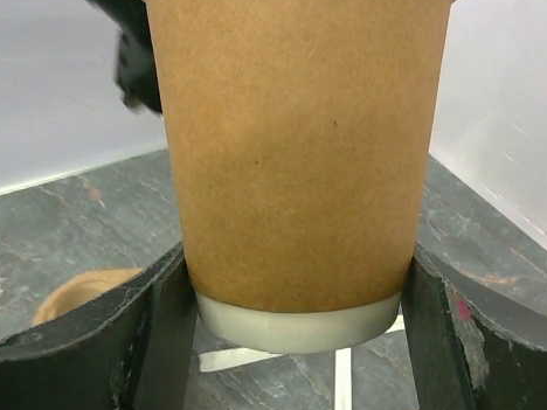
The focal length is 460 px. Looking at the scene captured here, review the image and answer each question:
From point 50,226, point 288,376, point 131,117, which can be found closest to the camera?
point 288,376

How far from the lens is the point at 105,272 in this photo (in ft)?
1.192

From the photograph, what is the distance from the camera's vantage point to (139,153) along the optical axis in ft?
1.847

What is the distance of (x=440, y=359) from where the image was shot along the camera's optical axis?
4.03 inches

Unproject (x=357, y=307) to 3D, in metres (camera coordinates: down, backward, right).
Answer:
(0.025, -0.113, 0.021)

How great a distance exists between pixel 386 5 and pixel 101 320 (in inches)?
3.25

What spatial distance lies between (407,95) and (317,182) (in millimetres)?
28

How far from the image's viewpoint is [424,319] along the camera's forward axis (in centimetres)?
11.5

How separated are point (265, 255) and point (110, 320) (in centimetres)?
3.5

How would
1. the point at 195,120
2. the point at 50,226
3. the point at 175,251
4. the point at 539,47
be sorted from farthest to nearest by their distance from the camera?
1. the point at 50,226
2. the point at 539,47
3. the point at 175,251
4. the point at 195,120

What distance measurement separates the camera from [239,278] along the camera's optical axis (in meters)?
0.110

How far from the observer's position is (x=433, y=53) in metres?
0.101

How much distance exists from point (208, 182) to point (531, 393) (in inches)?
2.92

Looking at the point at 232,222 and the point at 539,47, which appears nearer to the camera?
the point at 232,222

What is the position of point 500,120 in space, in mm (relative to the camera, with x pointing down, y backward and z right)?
(-89, -464, 241)

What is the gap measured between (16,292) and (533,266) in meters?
0.474

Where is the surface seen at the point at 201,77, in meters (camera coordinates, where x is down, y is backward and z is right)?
(-0.027, -0.097, -0.015)

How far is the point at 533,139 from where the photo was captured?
434 millimetres

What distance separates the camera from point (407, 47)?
0.094 metres

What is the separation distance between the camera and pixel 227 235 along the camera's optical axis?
0.108 metres

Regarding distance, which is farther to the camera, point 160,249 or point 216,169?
point 160,249

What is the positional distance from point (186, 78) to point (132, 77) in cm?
16.1

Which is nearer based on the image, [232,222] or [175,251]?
[232,222]
